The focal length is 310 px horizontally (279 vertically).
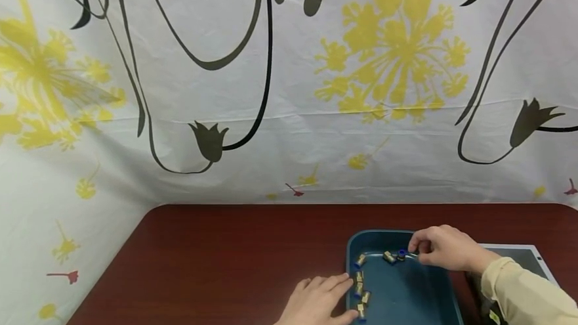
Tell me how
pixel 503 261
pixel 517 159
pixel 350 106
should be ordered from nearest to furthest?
1. pixel 503 261
2. pixel 350 106
3. pixel 517 159

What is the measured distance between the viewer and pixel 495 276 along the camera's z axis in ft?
1.163

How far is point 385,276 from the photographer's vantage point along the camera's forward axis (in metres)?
0.561

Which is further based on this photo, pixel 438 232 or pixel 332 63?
pixel 332 63

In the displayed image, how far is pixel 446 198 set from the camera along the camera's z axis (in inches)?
26.50

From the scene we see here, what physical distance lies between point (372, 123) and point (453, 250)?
0.265 m

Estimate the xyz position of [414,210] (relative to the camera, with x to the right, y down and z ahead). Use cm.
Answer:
(29.7, 12.6, 71.7)

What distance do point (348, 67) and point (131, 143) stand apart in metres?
0.441

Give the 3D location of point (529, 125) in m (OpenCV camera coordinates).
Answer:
(0.451, -0.077, 0.548)

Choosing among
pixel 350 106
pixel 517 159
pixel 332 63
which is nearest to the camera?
pixel 332 63

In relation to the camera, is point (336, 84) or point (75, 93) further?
point (75, 93)

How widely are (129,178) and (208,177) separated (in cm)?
16.7

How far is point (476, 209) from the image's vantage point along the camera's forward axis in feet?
2.278

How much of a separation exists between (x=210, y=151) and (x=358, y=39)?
0.350 metres

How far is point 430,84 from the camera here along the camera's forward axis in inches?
19.38

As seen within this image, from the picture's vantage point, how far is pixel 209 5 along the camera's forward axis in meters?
0.443

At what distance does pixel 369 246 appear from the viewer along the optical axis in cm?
57.9

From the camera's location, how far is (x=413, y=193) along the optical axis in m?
0.675

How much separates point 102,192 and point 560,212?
3.225ft

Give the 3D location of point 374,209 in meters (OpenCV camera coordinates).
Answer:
(0.206, 0.127, 0.736)

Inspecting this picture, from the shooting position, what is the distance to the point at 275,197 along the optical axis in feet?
2.410

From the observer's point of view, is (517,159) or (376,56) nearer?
(376,56)

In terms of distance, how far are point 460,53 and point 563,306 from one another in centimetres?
39.0
